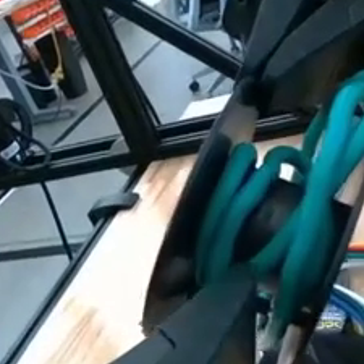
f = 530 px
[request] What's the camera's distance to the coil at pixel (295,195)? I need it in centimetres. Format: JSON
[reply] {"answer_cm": 11.3}
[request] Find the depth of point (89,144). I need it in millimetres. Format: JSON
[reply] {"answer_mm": 796}
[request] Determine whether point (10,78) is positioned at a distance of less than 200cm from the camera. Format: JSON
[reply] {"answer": false}
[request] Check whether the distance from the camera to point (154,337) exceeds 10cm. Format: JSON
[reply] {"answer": false}
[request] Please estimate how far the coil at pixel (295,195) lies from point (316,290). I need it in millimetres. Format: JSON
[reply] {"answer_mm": 21}
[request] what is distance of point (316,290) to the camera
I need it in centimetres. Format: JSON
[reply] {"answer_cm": 10.5}
